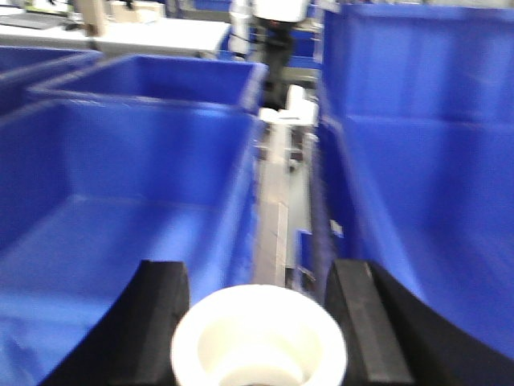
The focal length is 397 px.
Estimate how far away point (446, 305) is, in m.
0.47
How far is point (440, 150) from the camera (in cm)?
57.3
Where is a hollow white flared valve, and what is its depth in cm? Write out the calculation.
Position in the image: (258, 342)
Edges: (173, 335), (342, 335)
Size in the image = 342 - 173 = 169 px
Actual size: about 3.6 cm
Distance from the camera = focal length * actual size / size in the image = 397 * 3.6 / 169 = 8.5 cm
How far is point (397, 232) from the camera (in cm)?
60.1
